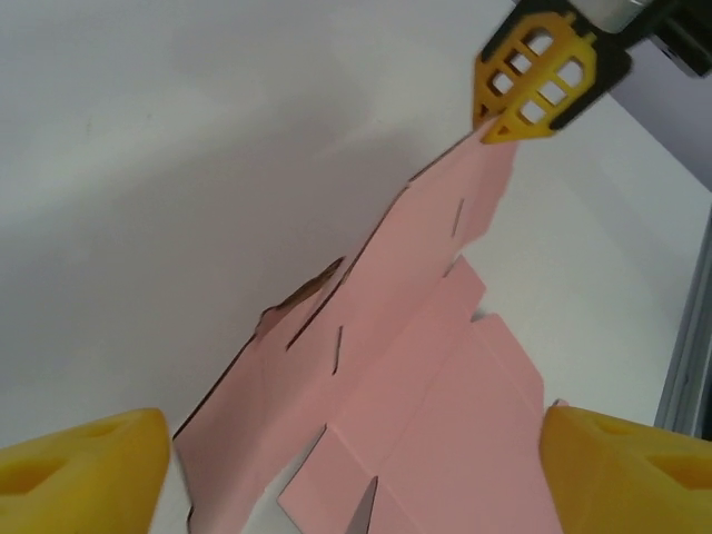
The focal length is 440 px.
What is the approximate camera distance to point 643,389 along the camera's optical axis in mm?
390

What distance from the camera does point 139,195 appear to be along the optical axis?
29.0cm

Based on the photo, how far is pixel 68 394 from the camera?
230mm

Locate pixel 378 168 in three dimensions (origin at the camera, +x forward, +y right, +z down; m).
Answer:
(0.381, 0.023, -0.086)

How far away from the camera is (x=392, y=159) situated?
0.392 metres

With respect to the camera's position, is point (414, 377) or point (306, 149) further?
point (306, 149)

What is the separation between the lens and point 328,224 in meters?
0.337

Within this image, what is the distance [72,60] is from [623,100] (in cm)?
67.4

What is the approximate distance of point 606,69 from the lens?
162 mm

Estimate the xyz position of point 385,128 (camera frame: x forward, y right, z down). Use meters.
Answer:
(0.405, 0.031, -0.129)

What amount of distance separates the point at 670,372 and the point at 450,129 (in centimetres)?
31.6

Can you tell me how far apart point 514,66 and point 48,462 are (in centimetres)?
20.2

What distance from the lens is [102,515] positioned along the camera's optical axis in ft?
0.232

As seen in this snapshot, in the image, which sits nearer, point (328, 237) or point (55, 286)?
point (55, 286)

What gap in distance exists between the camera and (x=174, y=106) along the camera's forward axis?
1.080 ft

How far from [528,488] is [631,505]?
283mm

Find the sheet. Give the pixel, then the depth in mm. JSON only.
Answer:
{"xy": [434, 379], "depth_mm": 314}

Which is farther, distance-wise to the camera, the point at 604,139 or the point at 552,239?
the point at 604,139
